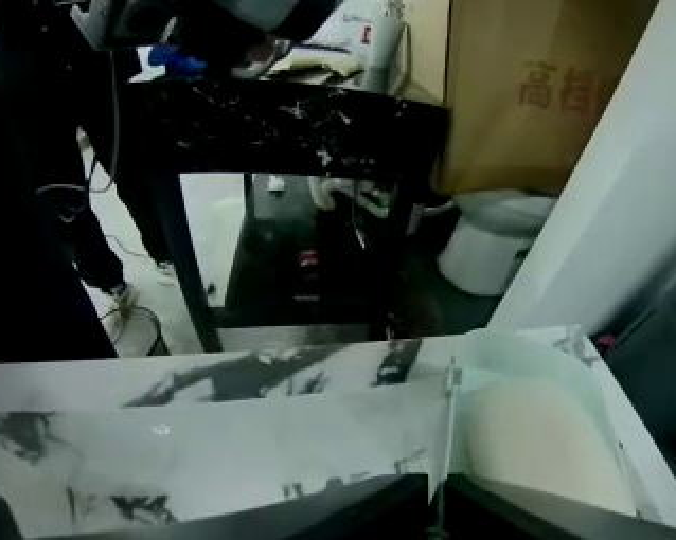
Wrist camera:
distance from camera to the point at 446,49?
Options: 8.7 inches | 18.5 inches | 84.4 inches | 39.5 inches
18.5 inches
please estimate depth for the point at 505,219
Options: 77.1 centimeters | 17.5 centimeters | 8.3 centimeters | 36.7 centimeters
77.1 centimeters
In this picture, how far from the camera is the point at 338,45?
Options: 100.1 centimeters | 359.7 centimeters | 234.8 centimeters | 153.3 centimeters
100.1 centimeters
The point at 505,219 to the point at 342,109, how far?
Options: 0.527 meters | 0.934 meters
0.527 meters
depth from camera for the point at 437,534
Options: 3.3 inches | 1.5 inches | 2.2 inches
3.3 inches
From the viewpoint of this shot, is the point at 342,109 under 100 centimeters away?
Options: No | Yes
Yes
